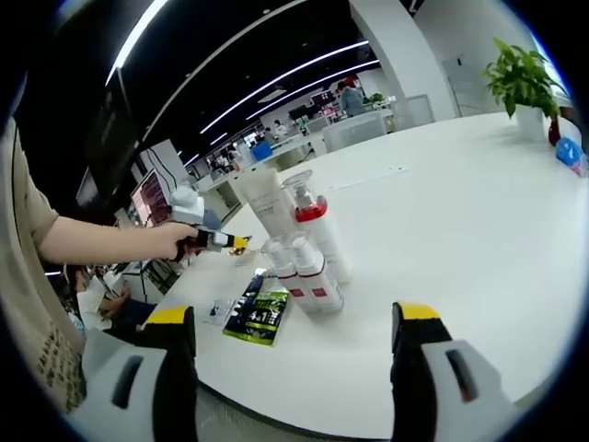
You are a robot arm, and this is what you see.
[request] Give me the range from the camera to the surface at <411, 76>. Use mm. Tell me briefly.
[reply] 1519 mm, roughly.
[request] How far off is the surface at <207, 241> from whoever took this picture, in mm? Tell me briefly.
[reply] It's about 347 mm away.
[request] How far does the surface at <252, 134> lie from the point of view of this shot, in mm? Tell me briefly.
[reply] Roughly 5027 mm from the viewpoint.
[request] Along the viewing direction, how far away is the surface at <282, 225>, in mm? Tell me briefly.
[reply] About 247 mm from the camera.
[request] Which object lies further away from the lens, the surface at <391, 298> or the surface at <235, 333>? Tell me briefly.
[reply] Looks like the surface at <235, 333>.
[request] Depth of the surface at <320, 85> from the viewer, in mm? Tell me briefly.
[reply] The surface at <320, 85> sits about 4409 mm away.
